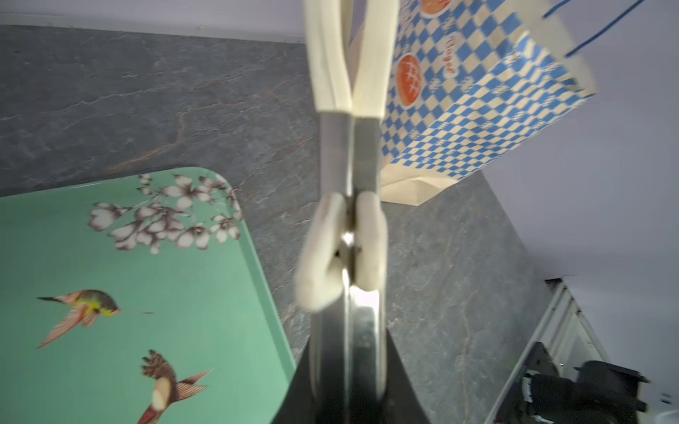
### What depth would a depth sensor at the camera report for the point at (x=441, y=271) in meters?
0.436 m.

### the depth at the point at (x=150, y=195) in meters?
0.271 m.

### How far is the point at (x=213, y=321) from where the picture was taken in meters?
0.257 m.

